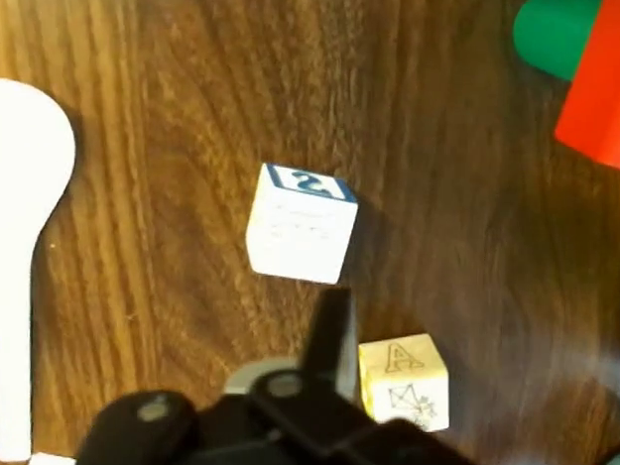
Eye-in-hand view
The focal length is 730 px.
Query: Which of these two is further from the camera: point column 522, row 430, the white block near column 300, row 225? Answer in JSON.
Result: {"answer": "point column 522, row 430"}
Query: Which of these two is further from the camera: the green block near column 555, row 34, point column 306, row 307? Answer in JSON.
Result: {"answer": "point column 306, row 307"}
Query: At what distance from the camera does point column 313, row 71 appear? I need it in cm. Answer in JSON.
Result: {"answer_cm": 25.9}
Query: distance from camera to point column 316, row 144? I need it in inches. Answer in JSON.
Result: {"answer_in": 10.6}
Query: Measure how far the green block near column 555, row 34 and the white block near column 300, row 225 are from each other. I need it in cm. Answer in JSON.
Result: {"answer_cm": 10.6}
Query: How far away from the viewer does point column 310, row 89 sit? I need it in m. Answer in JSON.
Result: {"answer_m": 0.261}
